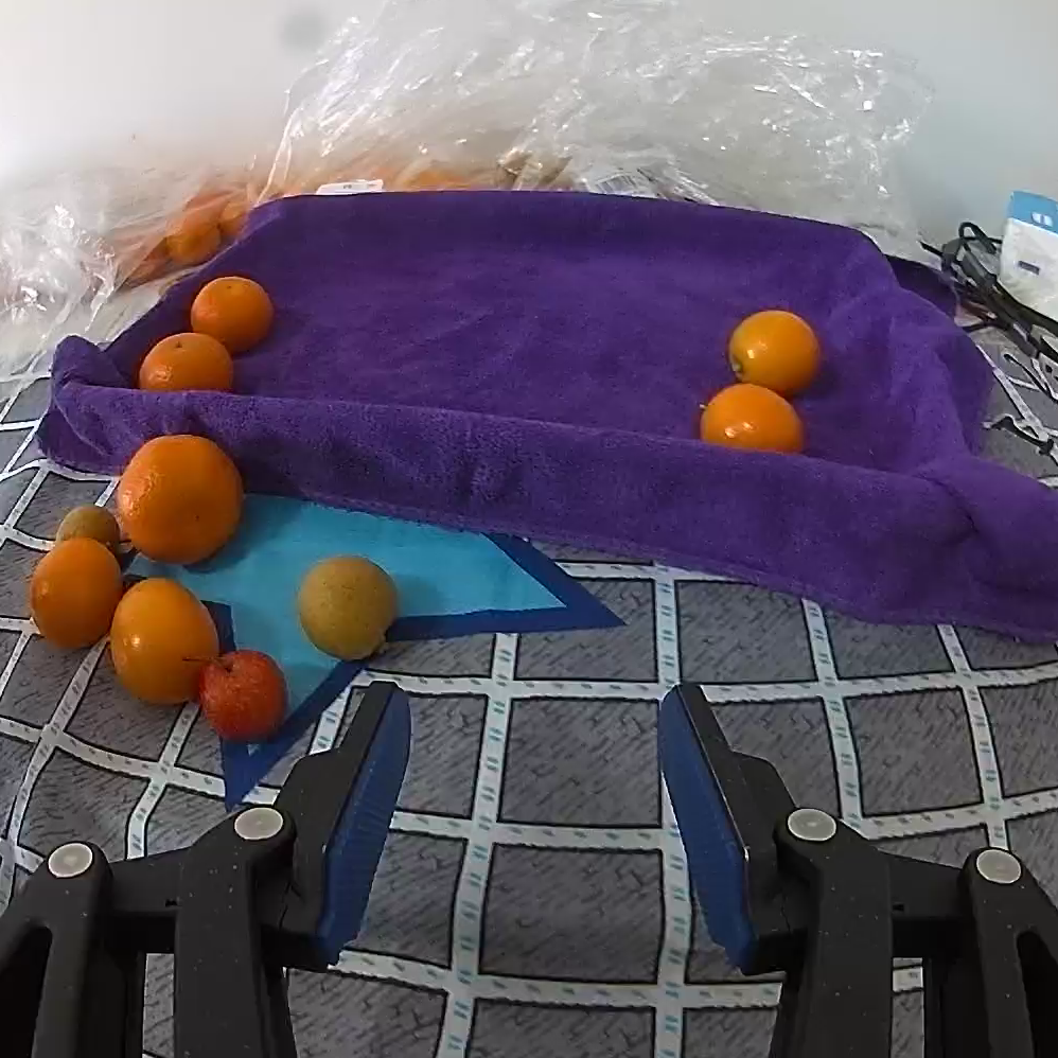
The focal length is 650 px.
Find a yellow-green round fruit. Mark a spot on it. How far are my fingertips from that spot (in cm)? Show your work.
Where the fingertips would meet: at (539, 714), depth ≈ 12.9 cm
Yellow-green round fruit: at (348, 605), depth ≈ 16.0 cm
Ahead = object depth − fingertip depth = 16.0 − 12.9 = 3.1 cm
Right of the fingertips ≈ -4.8 cm
Down from the fingertips ≈ -1.8 cm
Straight-line distance = √(ahead² + right² + down²) = √(3.1² + (-4.8)² + (-1.8)²) = 6.0 cm
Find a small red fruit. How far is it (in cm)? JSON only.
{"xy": [244, 692], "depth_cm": 14.3}
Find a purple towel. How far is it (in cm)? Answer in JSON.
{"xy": [554, 342], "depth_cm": 26.4}
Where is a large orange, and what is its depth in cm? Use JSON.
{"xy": [180, 496], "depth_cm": 17.8}
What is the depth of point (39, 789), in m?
0.131
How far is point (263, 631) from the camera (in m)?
0.177
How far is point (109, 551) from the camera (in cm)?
17.7
